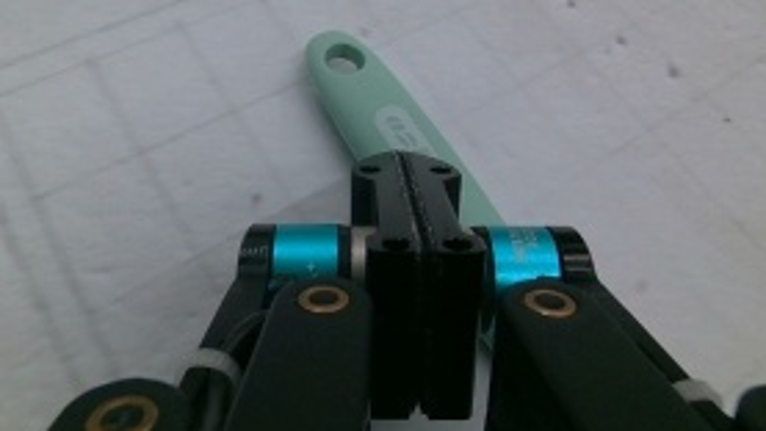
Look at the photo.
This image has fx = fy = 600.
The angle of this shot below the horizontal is 64°.
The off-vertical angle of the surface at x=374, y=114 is 88°.
